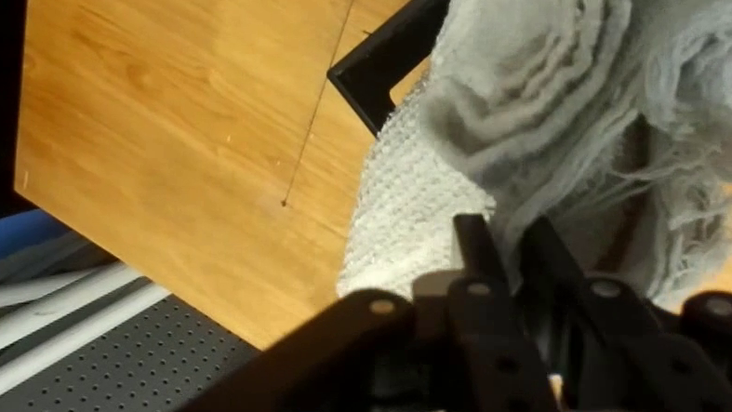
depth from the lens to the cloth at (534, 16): 6 inches
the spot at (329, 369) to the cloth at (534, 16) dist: 4 inches
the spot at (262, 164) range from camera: 19 inches
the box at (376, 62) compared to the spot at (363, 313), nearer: The spot at (363, 313)
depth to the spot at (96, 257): 53 inches
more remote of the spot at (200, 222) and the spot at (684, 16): The spot at (200, 222)
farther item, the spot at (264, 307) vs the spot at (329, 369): The spot at (264, 307)
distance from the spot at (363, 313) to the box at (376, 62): 6 inches
